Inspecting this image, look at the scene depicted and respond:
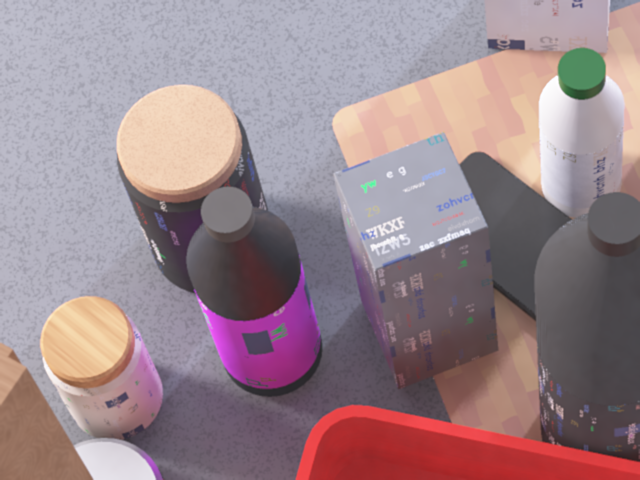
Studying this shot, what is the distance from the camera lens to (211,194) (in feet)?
4.192

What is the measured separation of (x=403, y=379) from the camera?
4.681 ft

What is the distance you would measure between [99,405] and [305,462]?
142mm

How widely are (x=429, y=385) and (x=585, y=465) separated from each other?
152 mm

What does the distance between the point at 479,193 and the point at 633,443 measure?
24.4 centimetres

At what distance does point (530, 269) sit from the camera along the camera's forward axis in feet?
4.781

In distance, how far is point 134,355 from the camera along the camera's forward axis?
4.506 feet

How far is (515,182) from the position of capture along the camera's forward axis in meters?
1.486

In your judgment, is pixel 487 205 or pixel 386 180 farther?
pixel 487 205

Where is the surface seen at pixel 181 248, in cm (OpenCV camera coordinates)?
(-9.0, 0.6, 141.4)

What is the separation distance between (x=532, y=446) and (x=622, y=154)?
227 millimetres

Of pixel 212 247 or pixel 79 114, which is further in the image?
pixel 79 114

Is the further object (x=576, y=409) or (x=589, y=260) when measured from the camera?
(x=576, y=409)

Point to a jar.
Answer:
(181, 167)

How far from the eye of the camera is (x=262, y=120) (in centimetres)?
153.9

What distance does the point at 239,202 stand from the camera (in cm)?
127.3

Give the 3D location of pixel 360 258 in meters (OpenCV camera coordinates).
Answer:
(0.025, 0.011, 1.339)

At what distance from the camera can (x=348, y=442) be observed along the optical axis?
138.5 centimetres
